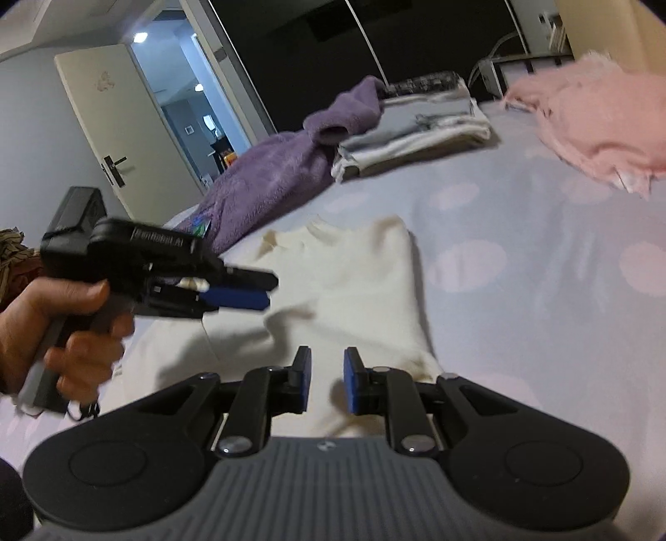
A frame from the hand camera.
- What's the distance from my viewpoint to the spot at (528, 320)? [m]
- Around 0.16 metres.
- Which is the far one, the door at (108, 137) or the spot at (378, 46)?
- The door at (108, 137), by depth.
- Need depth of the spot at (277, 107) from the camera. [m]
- Approximately 1.73 metres.
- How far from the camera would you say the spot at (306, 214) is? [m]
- I'd say 0.49 metres.
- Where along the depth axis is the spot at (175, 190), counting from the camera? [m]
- 2.11 metres, roughly.
